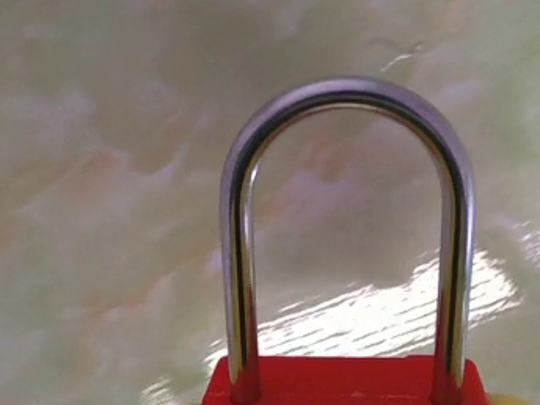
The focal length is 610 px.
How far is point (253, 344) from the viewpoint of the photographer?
0.080 metres

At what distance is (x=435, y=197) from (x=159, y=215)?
0.062 meters

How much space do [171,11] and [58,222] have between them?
56mm

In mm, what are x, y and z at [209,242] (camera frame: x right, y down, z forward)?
(-14, 9, 143)

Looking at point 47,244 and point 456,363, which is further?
point 47,244

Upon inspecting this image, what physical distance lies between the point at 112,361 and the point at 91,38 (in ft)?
0.261

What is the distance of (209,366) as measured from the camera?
0.510 ft

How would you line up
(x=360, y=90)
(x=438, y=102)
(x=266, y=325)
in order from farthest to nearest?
(x=266, y=325)
(x=438, y=102)
(x=360, y=90)

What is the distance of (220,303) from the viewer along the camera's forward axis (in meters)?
0.148

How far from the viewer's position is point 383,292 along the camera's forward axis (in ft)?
0.463

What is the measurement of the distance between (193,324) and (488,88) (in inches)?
3.45

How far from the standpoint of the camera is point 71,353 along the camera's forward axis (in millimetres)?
160

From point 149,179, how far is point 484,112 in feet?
0.243

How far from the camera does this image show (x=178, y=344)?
15.4 cm

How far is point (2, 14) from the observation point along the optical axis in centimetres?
13.1

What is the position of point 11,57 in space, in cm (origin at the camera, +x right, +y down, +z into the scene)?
(-5.4, -3.1, 13.4)

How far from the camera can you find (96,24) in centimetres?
12.9

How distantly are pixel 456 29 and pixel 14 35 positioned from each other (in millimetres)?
91

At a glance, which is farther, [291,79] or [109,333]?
[109,333]

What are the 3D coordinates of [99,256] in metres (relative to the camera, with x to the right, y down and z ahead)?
(-0.040, 0.013, 0.148)

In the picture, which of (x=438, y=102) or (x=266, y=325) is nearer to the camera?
(x=438, y=102)

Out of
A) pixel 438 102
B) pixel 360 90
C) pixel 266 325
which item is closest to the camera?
pixel 360 90

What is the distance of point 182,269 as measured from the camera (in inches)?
5.77
